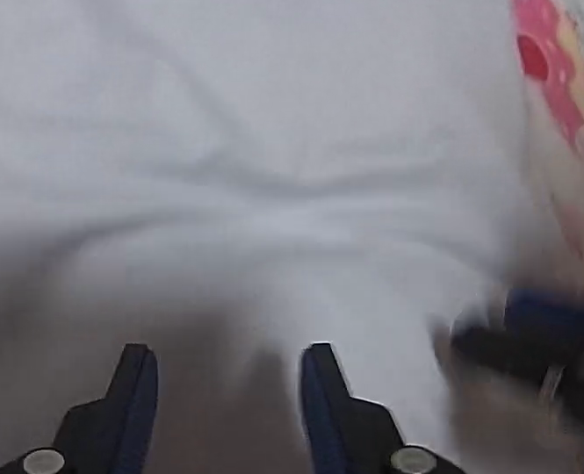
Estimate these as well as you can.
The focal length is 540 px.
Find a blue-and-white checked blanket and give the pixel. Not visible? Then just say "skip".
skip
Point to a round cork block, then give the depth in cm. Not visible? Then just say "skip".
skip
